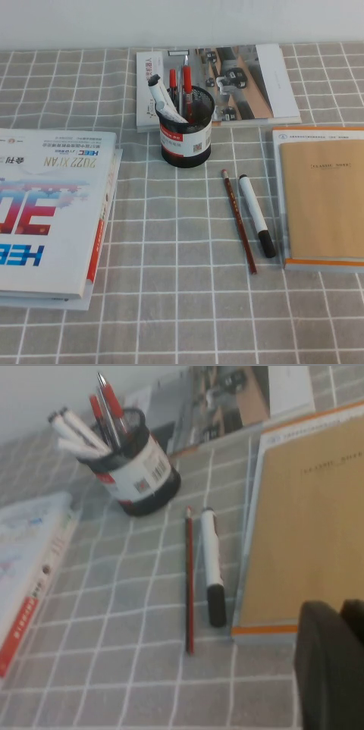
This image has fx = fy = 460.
The black cap at (216, 606) has a depth from the camera of 40 cm.
Measured from the camera, the brown notebook at (322, 510) is 39 cm away.
The straight-line distance between the brown notebook at (322, 510) and the black cap at (216, 606) is 12 cm.
The distance separating the red pencil at (188, 579) and the spot at (102, 513) is roughly 20 cm.
The red pencil at (188, 579) has a depth from the camera of 44 cm.
Comparing the spot at (230, 503) and the spot at (102, 513), the more distant object is the spot at (102, 513).
From the lens, the spot at (345, 645) is about 9 cm away.
Behind the spot at (321, 573), at a greater camera distance, sits the spot at (143, 382), by 43 cm.
